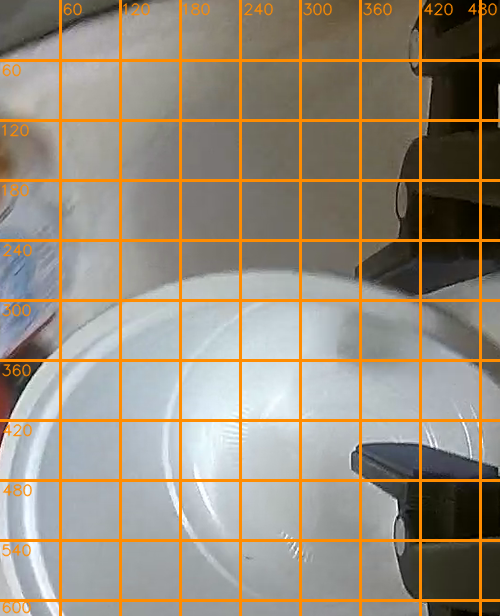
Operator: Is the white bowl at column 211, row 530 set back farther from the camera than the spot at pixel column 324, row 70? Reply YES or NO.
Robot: NO
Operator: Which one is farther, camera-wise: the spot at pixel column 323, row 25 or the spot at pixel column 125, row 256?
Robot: the spot at pixel column 125, row 256
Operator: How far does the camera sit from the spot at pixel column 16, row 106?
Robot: 41.5 centimeters
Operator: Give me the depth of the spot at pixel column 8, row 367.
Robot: 42.1 centimeters
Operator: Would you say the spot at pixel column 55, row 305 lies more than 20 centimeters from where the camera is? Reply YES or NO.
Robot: YES
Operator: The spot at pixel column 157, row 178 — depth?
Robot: 37.5 centimeters
